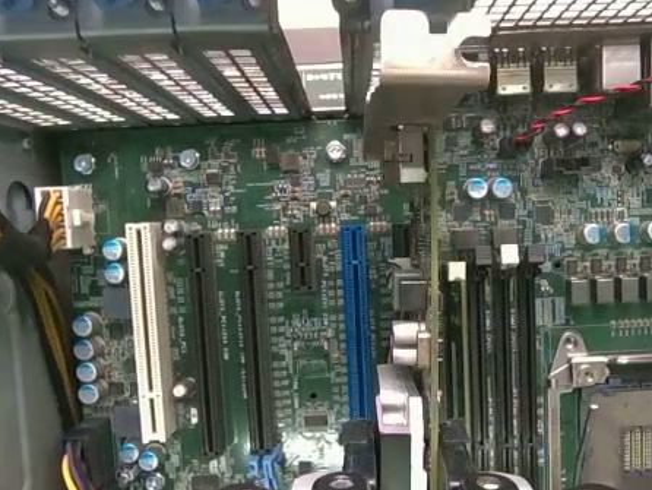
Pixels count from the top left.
<question>Based on this photo, what's the distance between the CPU socket at [636, 439] and the spot at pixel [277, 449]? I need it in mm.</question>
<answer>Approx. 150 millimeters</answer>
<question>Relative to the camera, is the gpu at [401, 411] nearer than the CPU socket at [636, 439]? (Y/N)</question>
<answer>Y</answer>
<question>Is the spot at pixel [379, 473] or the spot at pixel [584, 405] the nearer one?</question>
<answer>The spot at pixel [379, 473]</answer>
<question>the depth at the spot at pixel [101, 202]? I need it in mm.</question>
<answer>Approx. 238 millimeters</answer>
<question>how far is the spot at pixel [584, 405] from the gpu at [401, 411] in real life
I need it in mm.</question>
<answer>Approx. 132 millimeters</answer>
